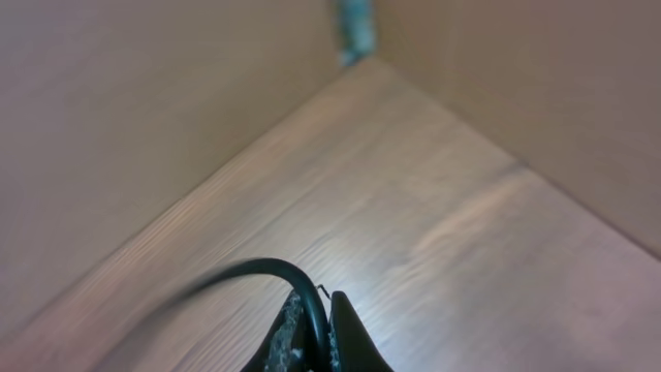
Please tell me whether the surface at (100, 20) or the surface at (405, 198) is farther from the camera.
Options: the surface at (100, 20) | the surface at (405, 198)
the surface at (405, 198)
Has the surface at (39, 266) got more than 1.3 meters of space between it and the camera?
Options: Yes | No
No
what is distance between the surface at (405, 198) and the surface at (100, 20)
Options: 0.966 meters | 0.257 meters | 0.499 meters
0.499 meters
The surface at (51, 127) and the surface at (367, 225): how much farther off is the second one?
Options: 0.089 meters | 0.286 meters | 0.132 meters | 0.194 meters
0.132 meters
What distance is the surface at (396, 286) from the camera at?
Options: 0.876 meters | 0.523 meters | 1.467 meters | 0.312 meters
0.523 meters
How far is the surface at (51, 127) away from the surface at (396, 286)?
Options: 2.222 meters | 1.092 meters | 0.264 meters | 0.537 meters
0.537 meters
